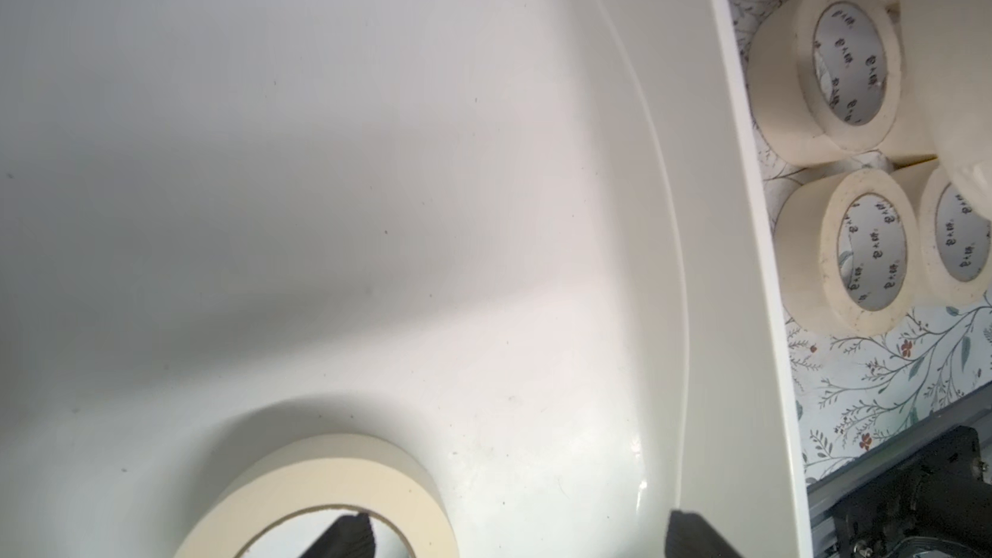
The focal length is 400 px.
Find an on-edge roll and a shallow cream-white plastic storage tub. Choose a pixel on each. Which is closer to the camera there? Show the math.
On-edge roll: at (846, 231), depth ≈ 30.2 cm
Shallow cream-white plastic storage tub: at (333, 192), depth ≈ 19.8 cm
Depths: 19.8 < 30.2
Answer: shallow cream-white plastic storage tub
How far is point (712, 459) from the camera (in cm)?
22.1
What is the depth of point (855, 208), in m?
0.30
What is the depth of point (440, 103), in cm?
21.4
